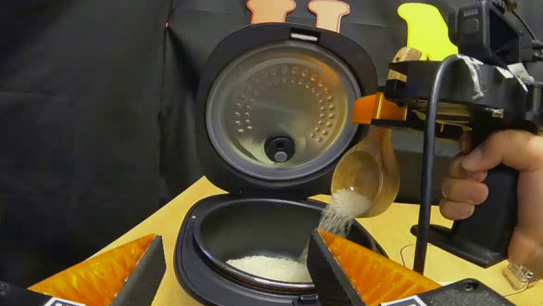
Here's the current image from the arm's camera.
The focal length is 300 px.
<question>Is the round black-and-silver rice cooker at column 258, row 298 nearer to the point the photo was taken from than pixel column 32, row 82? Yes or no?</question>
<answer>Yes</answer>
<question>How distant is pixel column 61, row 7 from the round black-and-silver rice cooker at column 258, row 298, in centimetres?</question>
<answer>It comes to 86.8 centimetres.</answer>
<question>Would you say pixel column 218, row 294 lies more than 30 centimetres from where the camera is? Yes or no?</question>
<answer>No</answer>
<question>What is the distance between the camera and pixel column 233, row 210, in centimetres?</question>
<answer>32.8 centimetres or so.</answer>
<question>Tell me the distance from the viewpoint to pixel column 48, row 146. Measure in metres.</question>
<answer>Roughly 0.645 metres from the viewpoint.</answer>
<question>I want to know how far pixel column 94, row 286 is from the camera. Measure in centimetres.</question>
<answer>Somewhere near 8.6 centimetres.</answer>
